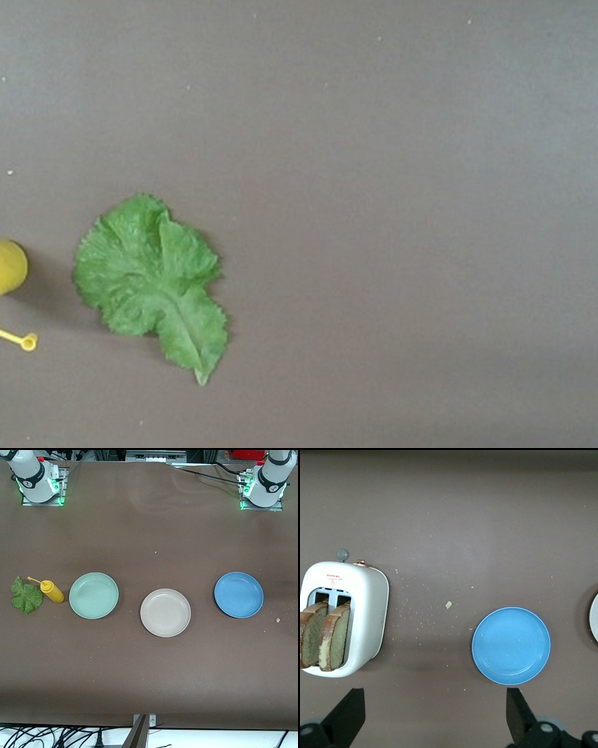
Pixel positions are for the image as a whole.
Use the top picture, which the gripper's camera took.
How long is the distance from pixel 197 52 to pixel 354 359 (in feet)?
0.96

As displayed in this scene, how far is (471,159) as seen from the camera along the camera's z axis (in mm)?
571

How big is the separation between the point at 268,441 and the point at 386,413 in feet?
0.36

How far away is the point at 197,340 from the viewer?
55.5 cm

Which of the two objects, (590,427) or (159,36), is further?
(590,427)

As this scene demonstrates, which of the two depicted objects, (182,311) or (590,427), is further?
(590,427)

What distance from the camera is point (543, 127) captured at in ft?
1.88

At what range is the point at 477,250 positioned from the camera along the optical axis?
1.891 feet

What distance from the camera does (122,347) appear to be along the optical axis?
1.848 feet

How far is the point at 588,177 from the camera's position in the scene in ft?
1.90

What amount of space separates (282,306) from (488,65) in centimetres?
26.0

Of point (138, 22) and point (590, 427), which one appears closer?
point (138, 22)

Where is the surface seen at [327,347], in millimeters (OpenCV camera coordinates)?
(25, 109, 574)

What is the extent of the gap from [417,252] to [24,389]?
0.37 metres

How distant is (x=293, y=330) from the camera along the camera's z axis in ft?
1.87

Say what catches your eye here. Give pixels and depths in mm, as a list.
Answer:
- green lettuce leaf [152, 288]: 548 mm

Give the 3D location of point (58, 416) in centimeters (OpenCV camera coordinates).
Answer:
(-21.9, 17.5, 56.4)

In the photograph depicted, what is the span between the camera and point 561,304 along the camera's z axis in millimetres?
584
